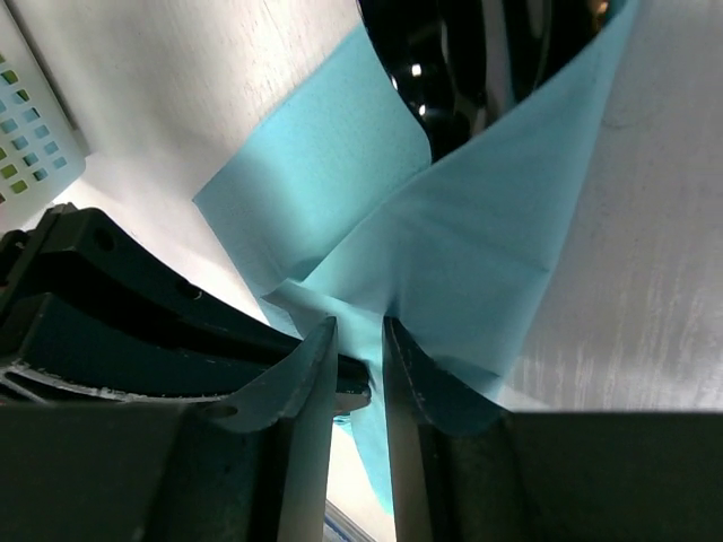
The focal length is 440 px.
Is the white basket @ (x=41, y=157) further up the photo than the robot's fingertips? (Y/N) Y.
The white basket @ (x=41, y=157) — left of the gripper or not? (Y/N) Y.
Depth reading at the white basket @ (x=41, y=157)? Estimated at 26.3 cm.
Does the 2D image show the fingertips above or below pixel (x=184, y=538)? The fingertips appear above pixel (x=184, y=538) in the 2D image.
